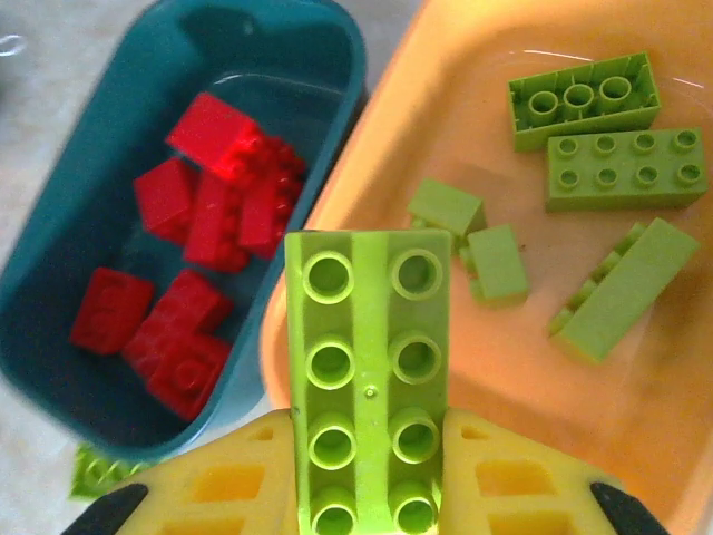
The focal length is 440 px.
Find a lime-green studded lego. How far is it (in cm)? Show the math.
Location: (368, 292)
Opposite edges: (291, 383), (446, 381)
Span in pixels = √((446 - 291)² + (383 - 381)²) = 155 px
Real span ≈ 3.0 cm
Depth = focal length · real span / span in pixels = 440 · 3.0 / 155 = 8.5 cm
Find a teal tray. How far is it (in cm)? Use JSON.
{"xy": [285, 60], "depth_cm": 27.4}
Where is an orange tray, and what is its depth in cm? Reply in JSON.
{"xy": [632, 415], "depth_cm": 18.6}
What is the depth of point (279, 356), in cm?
18.5
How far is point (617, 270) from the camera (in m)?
0.178
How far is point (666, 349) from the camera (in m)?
0.185
